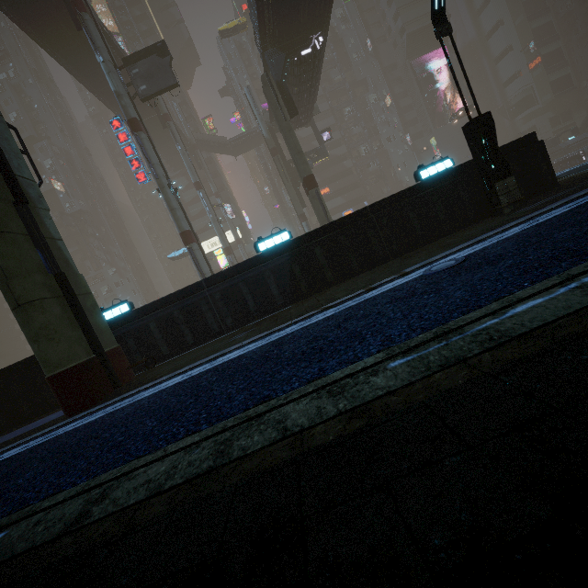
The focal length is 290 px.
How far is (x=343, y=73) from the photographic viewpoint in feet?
193

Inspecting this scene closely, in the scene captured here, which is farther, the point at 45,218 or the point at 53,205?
the point at 53,205

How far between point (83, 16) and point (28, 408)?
27.1 m

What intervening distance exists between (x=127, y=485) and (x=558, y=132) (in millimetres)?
100550

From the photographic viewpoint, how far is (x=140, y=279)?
2785 inches

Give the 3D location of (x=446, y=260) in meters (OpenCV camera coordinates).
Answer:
(3.07, -0.67, 5.91)

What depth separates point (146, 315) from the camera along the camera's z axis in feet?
32.3

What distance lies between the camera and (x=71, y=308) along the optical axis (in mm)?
7918

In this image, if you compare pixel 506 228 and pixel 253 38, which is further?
pixel 253 38

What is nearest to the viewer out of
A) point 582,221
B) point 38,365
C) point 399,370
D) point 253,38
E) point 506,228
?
point 399,370

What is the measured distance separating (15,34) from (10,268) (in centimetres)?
9068

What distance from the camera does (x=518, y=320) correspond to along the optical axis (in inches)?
93.1

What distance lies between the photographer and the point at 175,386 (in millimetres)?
5426

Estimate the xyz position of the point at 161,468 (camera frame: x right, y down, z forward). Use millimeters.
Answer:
(-1143, 1499, 2531)

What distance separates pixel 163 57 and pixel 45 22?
12.6 metres

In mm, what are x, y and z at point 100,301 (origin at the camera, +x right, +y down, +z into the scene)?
(-42758, 1727, 65000)

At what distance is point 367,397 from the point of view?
7.43 feet

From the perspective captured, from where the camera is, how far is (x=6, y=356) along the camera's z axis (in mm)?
70000

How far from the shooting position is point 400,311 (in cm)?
392

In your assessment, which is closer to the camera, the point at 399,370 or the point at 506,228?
the point at 399,370

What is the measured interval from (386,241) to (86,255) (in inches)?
2953

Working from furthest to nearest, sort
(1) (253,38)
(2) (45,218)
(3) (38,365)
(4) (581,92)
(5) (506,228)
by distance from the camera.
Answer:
(4) (581,92) > (1) (253,38) > (3) (38,365) > (2) (45,218) > (5) (506,228)

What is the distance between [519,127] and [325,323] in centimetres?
9752
